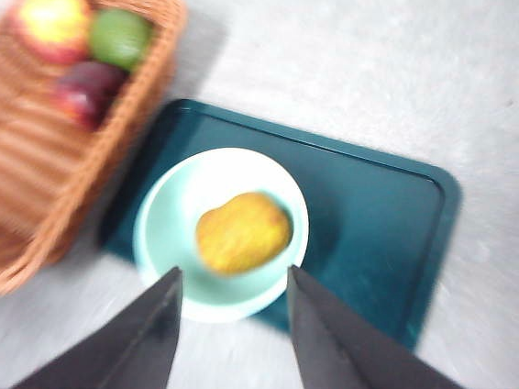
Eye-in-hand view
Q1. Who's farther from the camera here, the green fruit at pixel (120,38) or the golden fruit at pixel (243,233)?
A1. green fruit

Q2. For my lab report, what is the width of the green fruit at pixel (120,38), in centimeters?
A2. 5

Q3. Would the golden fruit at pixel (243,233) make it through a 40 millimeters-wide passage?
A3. No

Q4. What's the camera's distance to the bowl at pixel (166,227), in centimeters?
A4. 31

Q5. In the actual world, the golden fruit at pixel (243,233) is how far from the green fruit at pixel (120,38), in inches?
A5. 8

